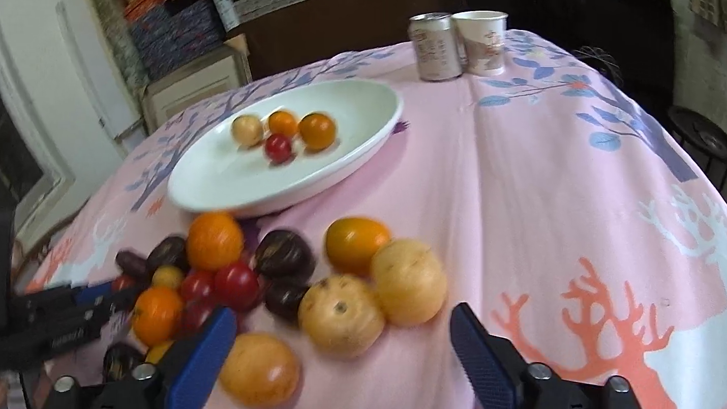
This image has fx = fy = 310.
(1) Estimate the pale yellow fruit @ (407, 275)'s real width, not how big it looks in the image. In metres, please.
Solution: 0.033 m
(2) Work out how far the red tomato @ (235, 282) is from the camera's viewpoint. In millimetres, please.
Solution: 181 mm
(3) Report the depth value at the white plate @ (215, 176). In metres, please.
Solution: 0.330 m
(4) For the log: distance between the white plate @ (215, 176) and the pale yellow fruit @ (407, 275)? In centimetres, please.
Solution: 27.0 cm
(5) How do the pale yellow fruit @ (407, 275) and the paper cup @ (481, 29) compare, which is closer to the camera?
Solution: the pale yellow fruit
